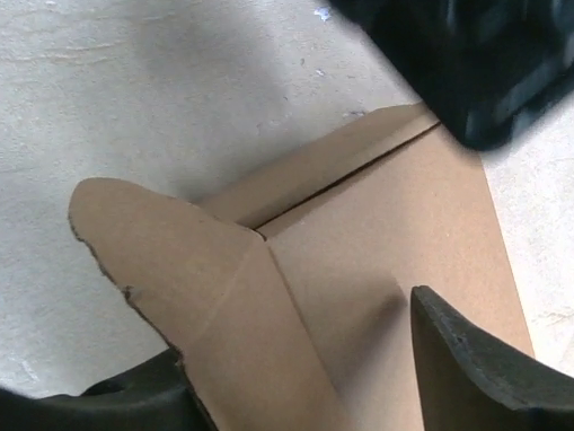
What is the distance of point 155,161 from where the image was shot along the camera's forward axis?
178mm

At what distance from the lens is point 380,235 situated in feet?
0.443

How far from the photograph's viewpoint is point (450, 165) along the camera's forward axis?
15.7 centimetres

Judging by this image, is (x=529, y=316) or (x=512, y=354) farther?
(x=529, y=316)

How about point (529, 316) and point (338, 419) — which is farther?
point (529, 316)

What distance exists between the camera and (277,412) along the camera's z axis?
0.324ft

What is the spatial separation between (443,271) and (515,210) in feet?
0.396

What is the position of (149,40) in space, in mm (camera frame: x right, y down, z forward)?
(-45, -58, 173)

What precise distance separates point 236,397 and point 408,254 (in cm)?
7.2

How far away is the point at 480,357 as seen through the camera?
8.5 cm

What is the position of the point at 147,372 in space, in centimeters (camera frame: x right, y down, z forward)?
(-2.4, 2.7, 8.5)

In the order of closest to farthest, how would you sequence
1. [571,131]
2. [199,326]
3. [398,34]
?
[398,34] < [199,326] < [571,131]

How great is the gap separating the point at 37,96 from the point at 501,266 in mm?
166

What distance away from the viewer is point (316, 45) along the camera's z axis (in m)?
0.196

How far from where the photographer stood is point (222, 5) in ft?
0.594

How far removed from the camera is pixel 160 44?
0.175 m

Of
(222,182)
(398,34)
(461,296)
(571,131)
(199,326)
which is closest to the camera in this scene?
(398,34)

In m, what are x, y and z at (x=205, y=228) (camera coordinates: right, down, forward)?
(-0.015, 0.003, 0.094)

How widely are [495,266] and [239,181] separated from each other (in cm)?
10.1

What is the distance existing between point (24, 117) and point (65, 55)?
0.076 ft

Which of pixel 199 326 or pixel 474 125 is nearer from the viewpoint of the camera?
pixel 474 125

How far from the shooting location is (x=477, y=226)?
16.6 centimetres

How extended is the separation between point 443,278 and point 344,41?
10.5cm
